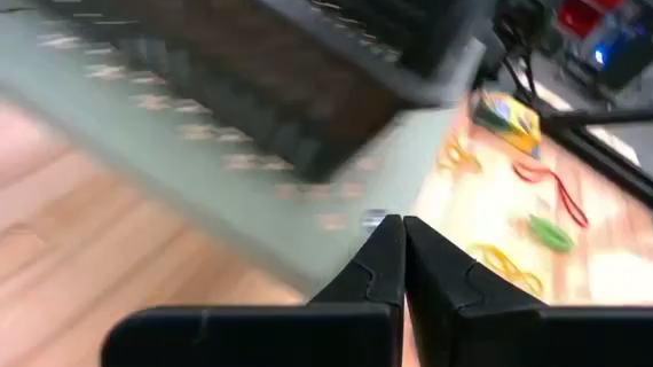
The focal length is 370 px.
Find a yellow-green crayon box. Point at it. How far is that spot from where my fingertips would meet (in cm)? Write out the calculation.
Where the fingertips would meet: pixel (404, 235), depth: about 11.0 cm
Yellow-green crayon box: pixel (502, 115), depth: about 50.4 cm
Forward = object depth - fingertip depth = 50.4 - 11.0 = 39.4 cm
Right of the fingertips: about 17.1 cm
Down from the fingertips: about -9.5 cm
Total distance = sqrt(forward^2 + right^2 + down^2) = sqrt(39.4^2 + 17.1^2 + (-9.5)^2) = 44.0 cm
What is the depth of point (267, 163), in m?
0.113
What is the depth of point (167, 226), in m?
0.241
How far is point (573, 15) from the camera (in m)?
3.511
